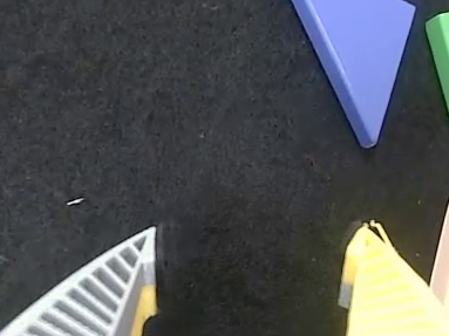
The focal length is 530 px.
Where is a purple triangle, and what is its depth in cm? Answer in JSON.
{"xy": [353, 42], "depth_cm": 16.4}
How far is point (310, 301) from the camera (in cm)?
15.6
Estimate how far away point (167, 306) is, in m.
0.148
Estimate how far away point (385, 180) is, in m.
0.166
